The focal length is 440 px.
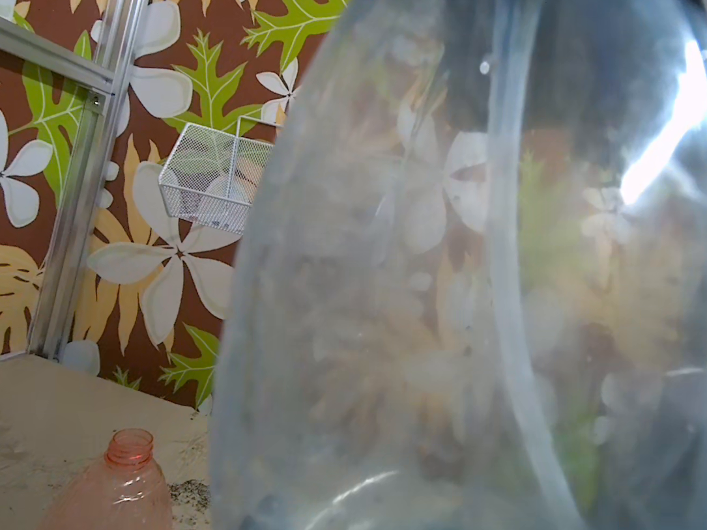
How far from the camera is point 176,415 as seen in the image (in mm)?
670

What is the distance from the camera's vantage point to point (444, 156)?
0.257 feet

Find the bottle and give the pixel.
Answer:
(490,297)

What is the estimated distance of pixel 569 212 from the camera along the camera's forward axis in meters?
0.07

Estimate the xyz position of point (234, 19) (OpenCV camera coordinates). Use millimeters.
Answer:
(-164, -338, 709)

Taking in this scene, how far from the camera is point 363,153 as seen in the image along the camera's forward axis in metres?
0.09

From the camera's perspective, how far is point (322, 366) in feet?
0.26

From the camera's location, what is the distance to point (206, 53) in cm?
72.4

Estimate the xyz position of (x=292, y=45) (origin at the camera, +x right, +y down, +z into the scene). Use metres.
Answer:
(-0.081, -0.301, 0.689)

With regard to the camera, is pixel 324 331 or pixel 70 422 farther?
pixel 70 422

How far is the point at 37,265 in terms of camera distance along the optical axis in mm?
760

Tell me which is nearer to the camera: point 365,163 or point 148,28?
point 365,163

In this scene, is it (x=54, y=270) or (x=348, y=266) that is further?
(x=54, y=270)

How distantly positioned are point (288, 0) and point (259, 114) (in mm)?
159

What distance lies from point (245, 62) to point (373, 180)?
0.70m

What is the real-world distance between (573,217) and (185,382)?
0.78 metres

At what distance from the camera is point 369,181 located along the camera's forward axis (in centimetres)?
8.3
